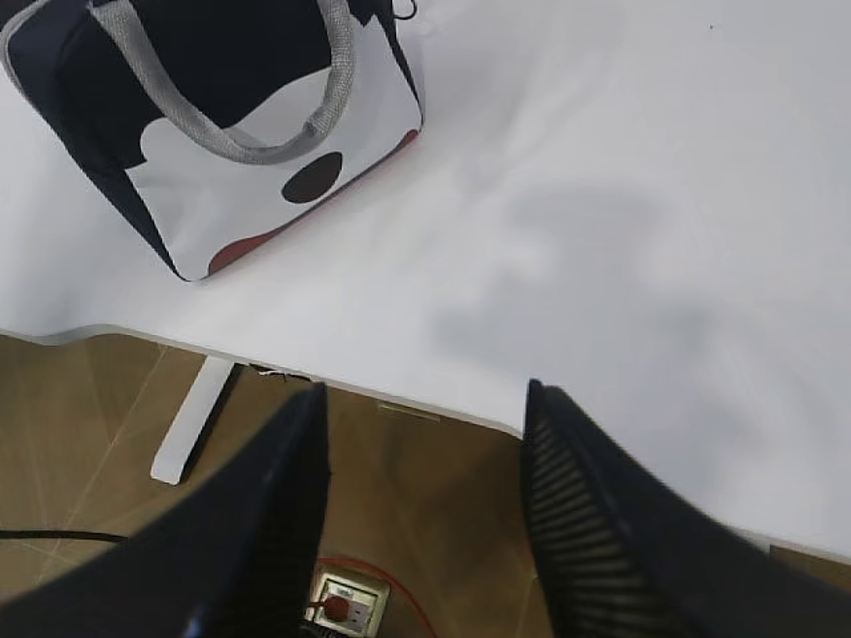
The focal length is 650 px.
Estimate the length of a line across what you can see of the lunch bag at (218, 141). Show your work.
Physical span ≈ 25.3 cm
Opposite edges: (59, 141), (410, 141)
Span in pixels = 410 - 59 = 351 px
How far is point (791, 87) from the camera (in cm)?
52.8
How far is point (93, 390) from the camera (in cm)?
139.5
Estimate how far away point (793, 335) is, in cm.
42.8
